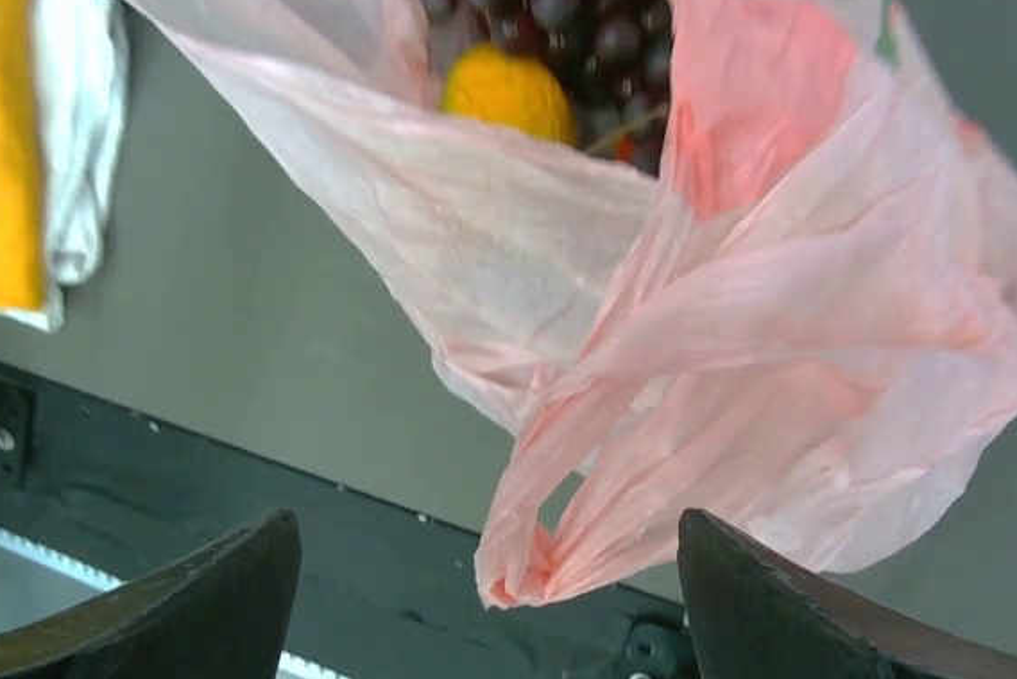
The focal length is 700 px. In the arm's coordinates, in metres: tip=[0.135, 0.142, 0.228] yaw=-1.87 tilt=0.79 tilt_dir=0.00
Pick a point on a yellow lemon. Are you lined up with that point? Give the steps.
Yellow lemon: at (495, 88)
Going straight down, the gripper lands at: (542, 476)
Error right in the picture ≈ -0.045 m
Error up in the picture ≈ 0.144 m
Picture right, in the arm's axes = (cos(yaw), sin(yaw)) = (cos(-1.87), sin(-1.87)) = (-0.295, -0.956)
Picture up, in the arm's axes = (-sin(yaw), cos(yaw)) = (0.956, -0.295)
Move = error right × picture right + error up × picture up = -0.045 × (-0.295, -0.956) + 0.144 × (0.956, -0.295) = (0.151, 0.001) m
Target = tip + move = (0.135, 0.142) + (0.151, 0.001) = (0.286, 0.143) m
Distance to move = √(0.151² + 0.001²) = 0.151 m
Lined up (within 0.02 m)? 0.151 ≥ 0.02, so no
